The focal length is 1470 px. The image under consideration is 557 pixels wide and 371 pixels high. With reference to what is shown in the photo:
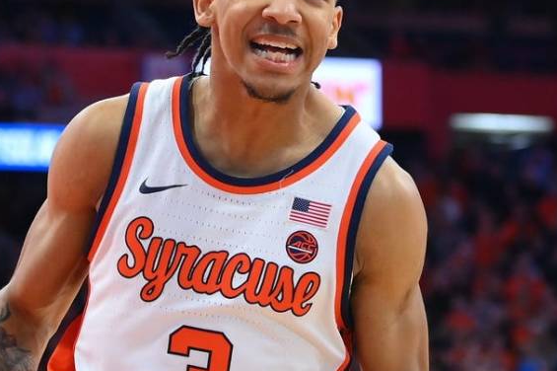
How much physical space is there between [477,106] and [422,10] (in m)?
3.02

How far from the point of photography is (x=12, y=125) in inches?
631

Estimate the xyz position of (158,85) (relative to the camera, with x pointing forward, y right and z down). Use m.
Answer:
(3.23, -0.26, -0.22)

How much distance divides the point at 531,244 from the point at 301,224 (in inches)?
624

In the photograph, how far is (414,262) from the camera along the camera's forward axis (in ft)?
10.1

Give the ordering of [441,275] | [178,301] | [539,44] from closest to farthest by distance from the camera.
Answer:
[178,301] < [441,275] < [539,44]

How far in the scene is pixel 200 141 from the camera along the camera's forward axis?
3147mm

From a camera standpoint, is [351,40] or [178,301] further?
[351,40]

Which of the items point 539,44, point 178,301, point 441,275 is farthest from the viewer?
point 539,44

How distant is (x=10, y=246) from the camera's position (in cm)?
1700

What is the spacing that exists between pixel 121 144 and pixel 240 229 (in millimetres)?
317

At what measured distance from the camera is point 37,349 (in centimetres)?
327

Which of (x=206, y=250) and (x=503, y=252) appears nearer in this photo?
(x=206, y=250)

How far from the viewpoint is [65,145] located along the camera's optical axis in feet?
10.2

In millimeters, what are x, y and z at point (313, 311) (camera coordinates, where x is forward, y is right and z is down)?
(2965, 72, 254)

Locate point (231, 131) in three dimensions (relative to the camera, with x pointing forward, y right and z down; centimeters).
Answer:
(315, -10, -11)

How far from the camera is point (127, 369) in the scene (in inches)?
116

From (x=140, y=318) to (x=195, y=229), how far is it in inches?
8.4

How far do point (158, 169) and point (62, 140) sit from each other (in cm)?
22

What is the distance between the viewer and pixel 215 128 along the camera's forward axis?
3.17 m

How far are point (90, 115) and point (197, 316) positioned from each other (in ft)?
1.69

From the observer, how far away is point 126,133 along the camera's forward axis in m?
3.11
